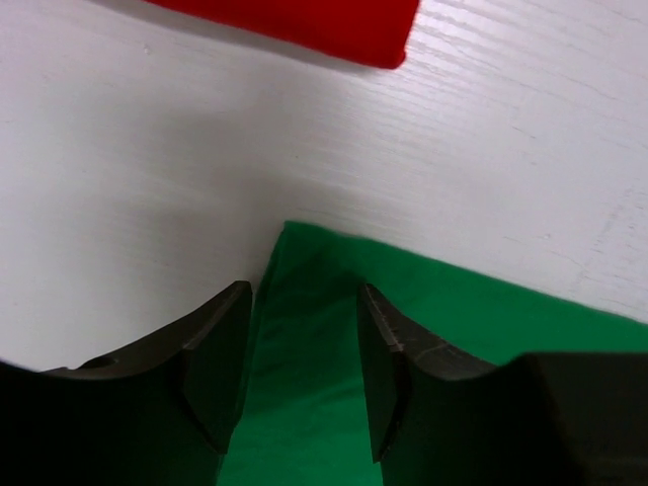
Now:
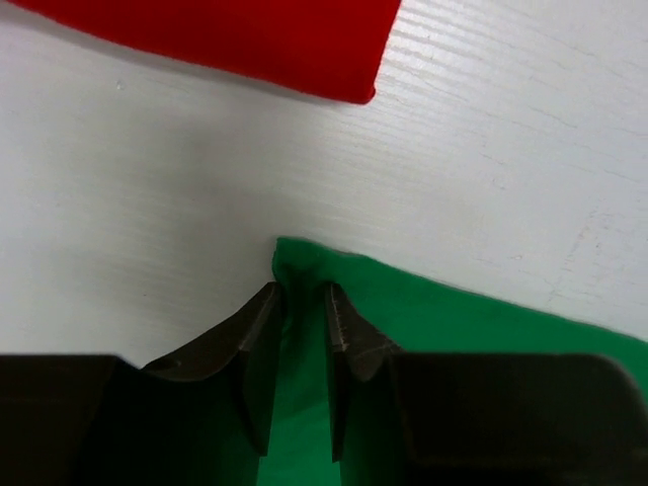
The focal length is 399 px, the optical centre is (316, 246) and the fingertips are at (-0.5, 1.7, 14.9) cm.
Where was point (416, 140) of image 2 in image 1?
[445, 110]
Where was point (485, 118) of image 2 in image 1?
[518, 89]
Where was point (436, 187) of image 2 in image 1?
[464, 161]
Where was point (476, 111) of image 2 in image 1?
[508, 81]
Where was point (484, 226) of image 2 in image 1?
[512, 203]
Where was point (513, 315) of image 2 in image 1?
[531, 301]
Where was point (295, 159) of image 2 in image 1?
[315, 131]
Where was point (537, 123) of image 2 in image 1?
[573, 94]
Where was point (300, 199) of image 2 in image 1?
[316, 175]
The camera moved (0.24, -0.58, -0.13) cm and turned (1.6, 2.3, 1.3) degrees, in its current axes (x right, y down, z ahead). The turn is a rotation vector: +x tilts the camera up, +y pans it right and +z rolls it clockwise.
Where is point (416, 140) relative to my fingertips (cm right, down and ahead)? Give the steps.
Same point in image 1: (445, 110)
Lens distortion: small
Without the rotation = (445, 110) rotated by (-1.6, -2.3, -1.3) degrees = (424, 121)
Parallax in y = 121 − 140 = -19 px
Pixels from centre = 121 − 246 = -125 px
Depth = (focal length × move down − pixels from centre × move ahead) ÷ parallax = (399 × (-0.58) − (-125) × (-0.13)) ÷ (-19) = (-231.42 − 16.25) ÷ (-19) = -247.67 ÷ (-19) = 13.0 cm
Right of the camera = (x − centre x) × depth ÷ focal length = (416 − 316) × 13.0 ÷ 399 = 3.3 cm
Down from the camera = (y − centre y) × depth ÷ focal length = (140 − 246) × 13.0 ÷ 399 = -3.5 cm
From the fingertips = (right, down, depth) − fingertips = (3.3, -3.5, 13.0) − (-0.5, 1.7, 14.9) = (3.8, -5.2, -1.9) cm
Is that point where the fingertips would close? no
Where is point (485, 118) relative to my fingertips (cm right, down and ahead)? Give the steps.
Same point in image 1: (518, 89)
Lens distortion: small
Without the rotation = (518, 89) rotated by (-1.6, -2.3, -1.3) degrees = (493, 100)
Parallax in y = 100 − 118 = -18 px
Pixels from centre = 100 − 246 = -146 px
Depth = (focal length × move down − pixels from centre × move ahead) ÷ parallax = (399 × (-0.58) − (-146) × (-0.13)) ÷ (-18) = (-231.42 − 18.98) ÷ (-18) = -250.4 ÷ (-18) = 13.9 cm
Right of the camera = (x − centre x) × depth ÷ focal length = (485 − 316) × 13.9 ÷ 399 = 5.9 cm
Down from the camera = (y − centre y) × depth ÷ focal length = (118 − 246) × 13.9 ÷ 399 = -4.5 cm
From the fingertips = (right, down, depth) − fingertips = (5.9, -4.5, 13.9) − (-0.5, 1.7, 14.9) = (6.4, -6.2, -1.0) cm
Is that point where the fingertips would close? no
